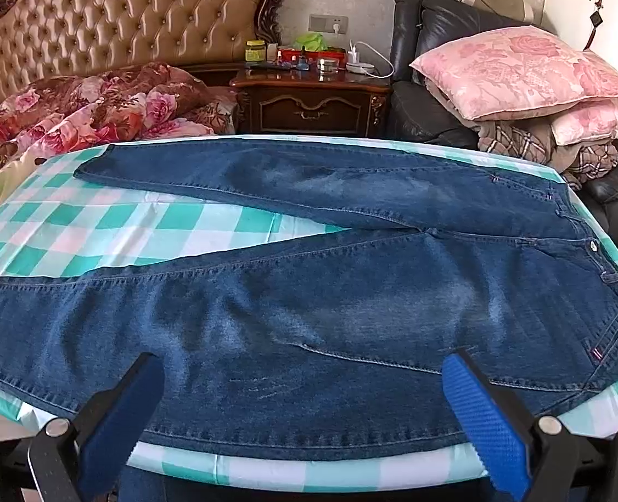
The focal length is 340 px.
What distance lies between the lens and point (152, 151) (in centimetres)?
59.6

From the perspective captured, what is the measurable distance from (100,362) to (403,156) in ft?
1.796

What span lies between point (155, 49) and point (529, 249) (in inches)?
64.99

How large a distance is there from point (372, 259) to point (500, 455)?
308 millimetres

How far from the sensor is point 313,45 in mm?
1257

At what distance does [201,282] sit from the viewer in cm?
34.2

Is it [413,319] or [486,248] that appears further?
[486,248]

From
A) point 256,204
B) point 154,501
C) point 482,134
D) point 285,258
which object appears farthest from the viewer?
point 482,134

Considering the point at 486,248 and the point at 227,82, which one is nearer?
the point at 486,248

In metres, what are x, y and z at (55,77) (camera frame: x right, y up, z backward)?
(-1.346, 0.946, -1.248)

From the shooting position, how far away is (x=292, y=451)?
215mm

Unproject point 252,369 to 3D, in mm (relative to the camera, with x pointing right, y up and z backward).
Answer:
(-46, -98, -266)

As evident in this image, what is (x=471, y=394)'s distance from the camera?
8.8 cm

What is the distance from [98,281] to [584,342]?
1.809 ft

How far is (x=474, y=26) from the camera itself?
0.942 metres

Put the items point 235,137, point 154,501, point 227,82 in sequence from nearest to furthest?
1. point 154,501
2. point 235,137
3. point 227,82

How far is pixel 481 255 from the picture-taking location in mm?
370

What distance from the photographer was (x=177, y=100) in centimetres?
104.8

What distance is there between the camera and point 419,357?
0.905 feet

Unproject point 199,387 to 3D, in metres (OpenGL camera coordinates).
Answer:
(-0.089, -0.111, -0.250)

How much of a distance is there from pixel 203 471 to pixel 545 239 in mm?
480

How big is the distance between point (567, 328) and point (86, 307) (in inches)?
20.74
